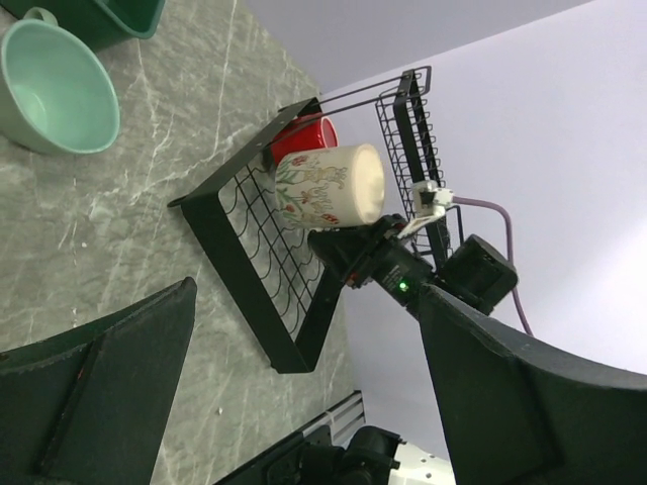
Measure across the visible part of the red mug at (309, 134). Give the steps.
Physical span ≈ 10.4 cm
Edges: (270, 146), (333, 127)
Span in pixels = sqrt((333 - 270)^2 + (146 - 127)^2) = 66 px
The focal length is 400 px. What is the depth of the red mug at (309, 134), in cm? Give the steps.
Depth = focal length * physical span / span in pixels = 400 * 10.4 / 66 = 63.0 cm
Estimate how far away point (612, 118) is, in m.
0.722
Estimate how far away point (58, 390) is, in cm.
7.3
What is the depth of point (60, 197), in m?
0.330
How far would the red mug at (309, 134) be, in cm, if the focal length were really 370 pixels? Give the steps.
Depth = focal length * physical span / span in pixels = 370 * 10.4 / 66 = 58.3 cm
